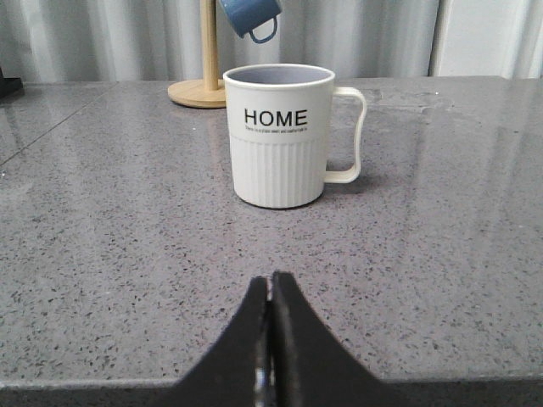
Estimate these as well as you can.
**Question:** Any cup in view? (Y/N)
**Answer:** Y

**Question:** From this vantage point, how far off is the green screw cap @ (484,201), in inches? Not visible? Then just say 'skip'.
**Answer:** skip

